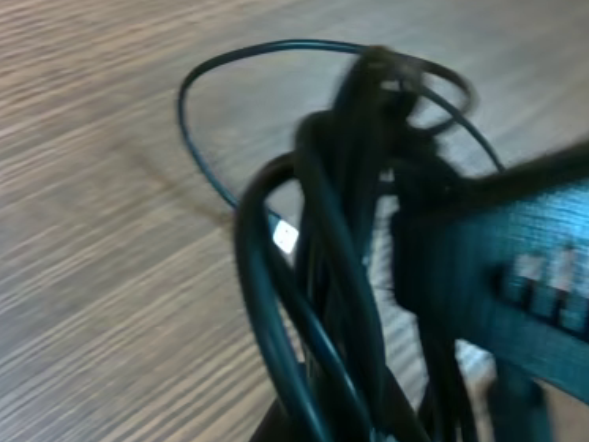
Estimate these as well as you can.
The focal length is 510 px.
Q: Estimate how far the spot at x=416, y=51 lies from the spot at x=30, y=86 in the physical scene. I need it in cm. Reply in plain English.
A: I'd say 19.7 cm.
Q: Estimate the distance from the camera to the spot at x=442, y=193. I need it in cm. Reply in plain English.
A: It's 8.1 cm away.
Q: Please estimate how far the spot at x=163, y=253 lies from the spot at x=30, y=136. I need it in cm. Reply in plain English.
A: Around 6.9 cm, point to point.
